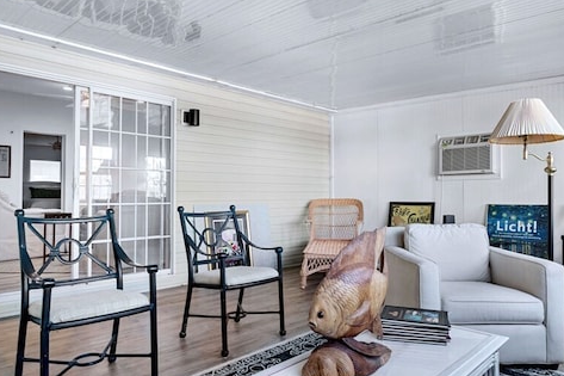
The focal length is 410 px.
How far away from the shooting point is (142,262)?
4606mm

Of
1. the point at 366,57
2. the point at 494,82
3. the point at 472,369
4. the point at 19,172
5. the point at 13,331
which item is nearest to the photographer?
the point at 472,369

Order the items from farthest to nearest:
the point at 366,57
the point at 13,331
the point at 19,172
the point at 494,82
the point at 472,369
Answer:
the point at 19,172, the point at 494,82, the point at 366,57, the point at 13,331, the point at 472,369

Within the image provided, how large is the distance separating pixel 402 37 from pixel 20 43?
11.2 ft

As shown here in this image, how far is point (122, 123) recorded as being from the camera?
14.6 ft

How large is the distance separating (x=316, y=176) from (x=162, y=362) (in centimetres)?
442

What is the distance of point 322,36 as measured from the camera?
3634 millimetres

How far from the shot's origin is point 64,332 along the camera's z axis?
333 centimetres

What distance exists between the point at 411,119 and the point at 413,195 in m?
1.10

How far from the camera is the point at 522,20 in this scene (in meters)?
3.28

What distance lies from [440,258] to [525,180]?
264cm

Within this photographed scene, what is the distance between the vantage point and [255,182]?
5.67 metres

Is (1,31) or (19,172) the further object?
(19,172)

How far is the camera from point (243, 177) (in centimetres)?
551

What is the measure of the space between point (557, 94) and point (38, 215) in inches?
321

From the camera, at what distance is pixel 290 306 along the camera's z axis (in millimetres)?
4035

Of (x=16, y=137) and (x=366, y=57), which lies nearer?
(x=366, y=57)

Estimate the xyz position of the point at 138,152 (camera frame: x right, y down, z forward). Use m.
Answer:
(-1.60, -0.40, 4.59)

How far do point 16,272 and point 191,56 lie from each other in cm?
372

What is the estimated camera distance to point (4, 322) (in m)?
3.50

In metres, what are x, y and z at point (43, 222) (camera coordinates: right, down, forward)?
(-1.40, 0.20, 2.42)

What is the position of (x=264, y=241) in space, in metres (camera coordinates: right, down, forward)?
(-0.24, 0.73, 5.54)
